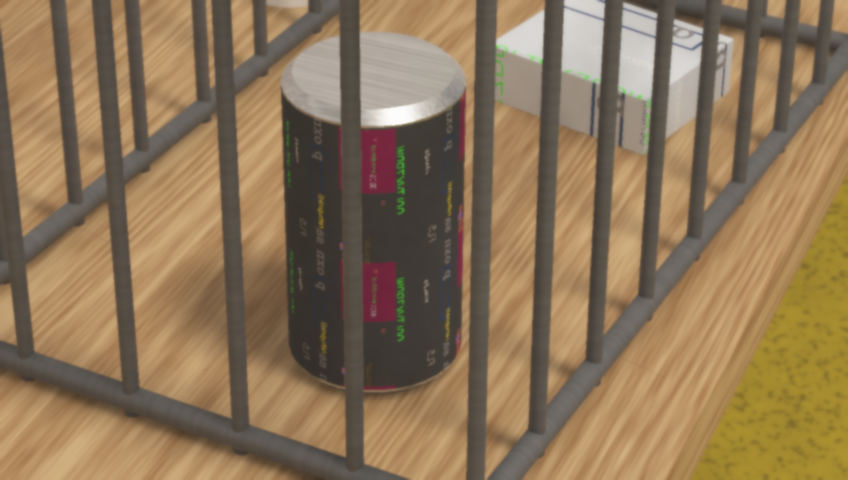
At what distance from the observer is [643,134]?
100.5 cm

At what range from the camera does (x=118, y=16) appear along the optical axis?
3.674 feet

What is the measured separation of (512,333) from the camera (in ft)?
2.942

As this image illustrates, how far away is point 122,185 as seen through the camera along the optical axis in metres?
0.797

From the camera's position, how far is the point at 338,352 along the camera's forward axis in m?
0.850

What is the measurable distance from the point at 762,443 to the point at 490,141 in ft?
4.874

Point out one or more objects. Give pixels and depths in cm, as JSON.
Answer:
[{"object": "box", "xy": [586, 71], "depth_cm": 101.6}]

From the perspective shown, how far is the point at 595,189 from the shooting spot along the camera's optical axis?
32.38 inches

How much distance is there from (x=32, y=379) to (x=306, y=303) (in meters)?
0.110

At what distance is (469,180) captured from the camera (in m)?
0.993

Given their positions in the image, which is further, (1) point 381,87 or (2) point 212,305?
(2) point 212,305

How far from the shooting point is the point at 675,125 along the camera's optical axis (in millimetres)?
1026

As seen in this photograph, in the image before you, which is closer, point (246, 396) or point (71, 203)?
point (246, 396)

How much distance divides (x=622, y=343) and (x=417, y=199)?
0.112 metres

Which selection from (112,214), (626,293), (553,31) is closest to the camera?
(553,31)

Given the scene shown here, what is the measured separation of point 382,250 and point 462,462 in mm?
81

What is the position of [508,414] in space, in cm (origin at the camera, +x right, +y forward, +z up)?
(3.1, 85.3, -6.4)

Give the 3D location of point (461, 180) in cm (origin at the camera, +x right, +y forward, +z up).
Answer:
(1.4, 83.5, 2.2)
